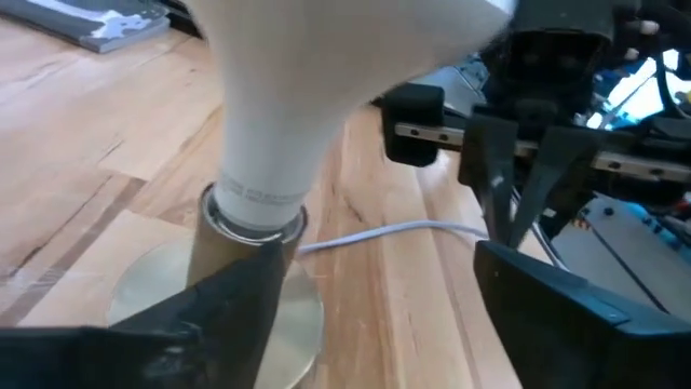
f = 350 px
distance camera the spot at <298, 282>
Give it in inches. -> 9 inches
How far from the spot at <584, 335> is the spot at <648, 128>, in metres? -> 0.19 metres
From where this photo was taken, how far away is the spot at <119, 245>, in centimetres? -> 19 centimetres
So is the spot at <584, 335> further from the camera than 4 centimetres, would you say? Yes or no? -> yes
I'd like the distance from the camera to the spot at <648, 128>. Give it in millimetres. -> 192 millimetres
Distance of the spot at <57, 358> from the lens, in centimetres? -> 4 centimetres
